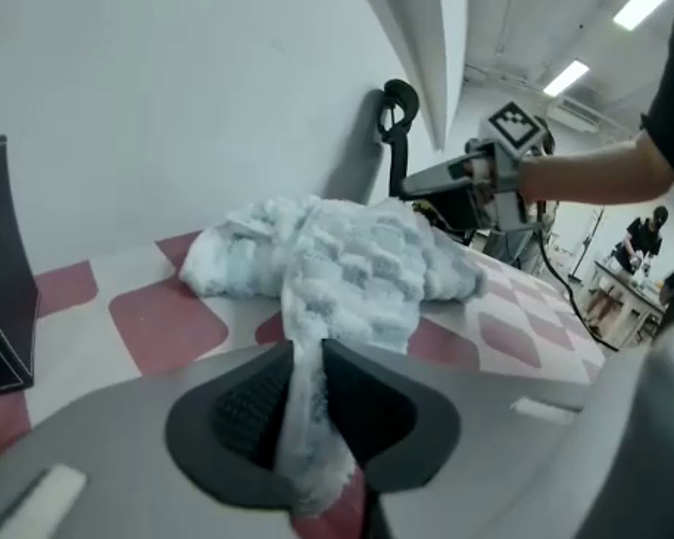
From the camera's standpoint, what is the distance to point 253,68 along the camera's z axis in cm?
23.1

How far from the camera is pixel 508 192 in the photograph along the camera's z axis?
0.733 feet

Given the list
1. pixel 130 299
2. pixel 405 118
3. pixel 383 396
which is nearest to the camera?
pixel 383 396

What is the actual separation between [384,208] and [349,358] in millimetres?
144

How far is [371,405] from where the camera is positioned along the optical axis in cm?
8.1

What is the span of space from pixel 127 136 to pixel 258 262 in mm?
206

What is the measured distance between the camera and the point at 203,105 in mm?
204

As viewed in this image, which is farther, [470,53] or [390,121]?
[470,53]

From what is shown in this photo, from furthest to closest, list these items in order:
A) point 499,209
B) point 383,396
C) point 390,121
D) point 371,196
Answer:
1. point 371,196
2. point 390,121
3. point 499,209
4. point 383,396

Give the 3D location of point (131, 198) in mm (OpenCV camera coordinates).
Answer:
(-238, -75, 184)

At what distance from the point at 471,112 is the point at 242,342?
5.00m

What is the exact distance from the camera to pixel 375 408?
7.9cm

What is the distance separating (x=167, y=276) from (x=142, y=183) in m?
0.14

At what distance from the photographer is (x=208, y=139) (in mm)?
236

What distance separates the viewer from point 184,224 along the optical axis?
26.4 cm

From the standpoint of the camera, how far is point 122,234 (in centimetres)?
18.1

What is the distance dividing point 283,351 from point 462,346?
17.9 centimetres

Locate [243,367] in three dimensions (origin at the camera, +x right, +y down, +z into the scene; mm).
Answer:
(-35, 40, 81)

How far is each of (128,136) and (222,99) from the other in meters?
0.14

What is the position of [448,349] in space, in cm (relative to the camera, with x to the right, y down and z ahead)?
(10.0, 7.4, 19.3)

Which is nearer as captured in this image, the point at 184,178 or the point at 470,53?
the point at 184,178

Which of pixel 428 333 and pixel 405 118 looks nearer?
pixel 428 333

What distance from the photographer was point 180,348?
0.12 metres
